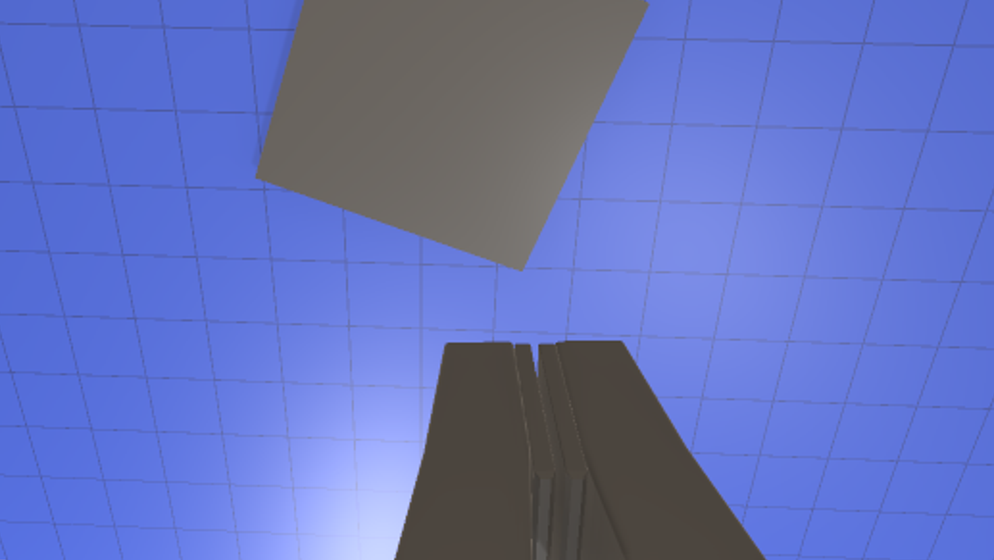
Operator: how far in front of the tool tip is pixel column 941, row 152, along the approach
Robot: 9.4 centimetres.
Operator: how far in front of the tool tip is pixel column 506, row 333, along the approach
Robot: 9.9 centimetres.
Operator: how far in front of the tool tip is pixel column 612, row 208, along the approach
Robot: 9.7 centimetres.
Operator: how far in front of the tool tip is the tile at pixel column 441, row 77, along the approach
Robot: 9.4 centimetres.
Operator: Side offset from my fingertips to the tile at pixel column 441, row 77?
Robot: Left: 1.1 centimetres.
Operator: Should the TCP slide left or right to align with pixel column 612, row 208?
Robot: Right.
